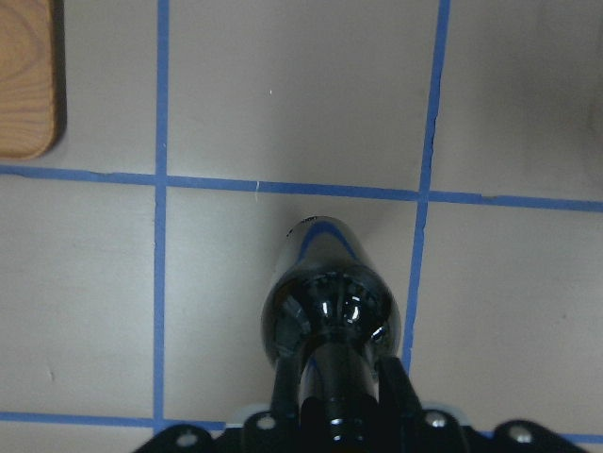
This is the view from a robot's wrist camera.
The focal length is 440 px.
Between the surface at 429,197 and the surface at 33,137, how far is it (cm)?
36.1 centimetres
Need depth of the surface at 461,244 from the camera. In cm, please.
41.3 centimetres
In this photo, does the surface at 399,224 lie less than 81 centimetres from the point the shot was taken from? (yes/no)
Yes
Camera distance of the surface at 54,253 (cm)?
40.4 centimetres
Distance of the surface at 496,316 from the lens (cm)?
42.5 centimetres
